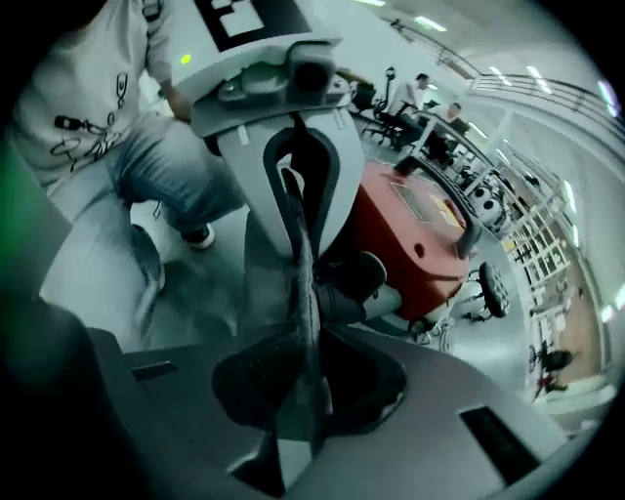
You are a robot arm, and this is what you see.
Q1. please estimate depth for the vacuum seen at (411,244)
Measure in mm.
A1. 104 millimeters or so.

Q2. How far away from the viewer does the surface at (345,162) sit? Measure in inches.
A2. I'd estimate 3.6 inches.

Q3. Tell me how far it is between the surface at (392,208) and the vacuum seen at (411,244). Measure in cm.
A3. 3.7 centimeters or so.

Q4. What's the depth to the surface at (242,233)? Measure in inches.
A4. Roughly 21.4 inches from the viewpoint.

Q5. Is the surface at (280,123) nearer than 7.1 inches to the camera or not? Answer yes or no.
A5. yes

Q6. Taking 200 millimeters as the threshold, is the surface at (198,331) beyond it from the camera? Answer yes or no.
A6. yes

